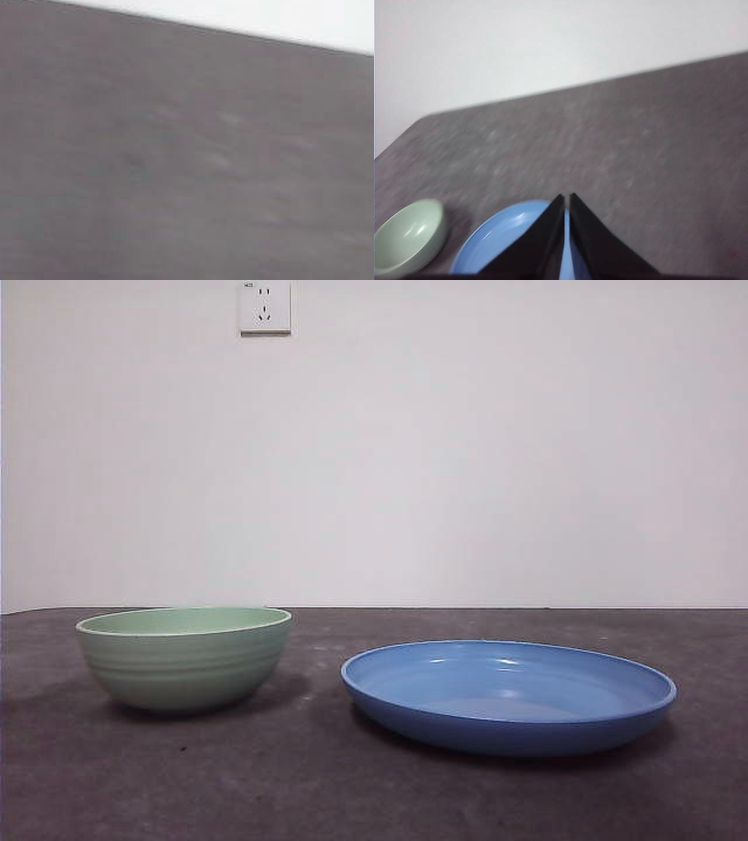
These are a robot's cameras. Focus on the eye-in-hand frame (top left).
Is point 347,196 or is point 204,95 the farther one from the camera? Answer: point 204,95
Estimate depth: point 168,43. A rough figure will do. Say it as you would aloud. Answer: seventy-two centimetres
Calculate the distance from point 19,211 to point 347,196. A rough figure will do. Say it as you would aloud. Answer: twenty-eight centimetres
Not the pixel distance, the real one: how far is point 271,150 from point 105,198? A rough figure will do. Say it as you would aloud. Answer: seventeen centimetres
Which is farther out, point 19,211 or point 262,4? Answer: point 262,4
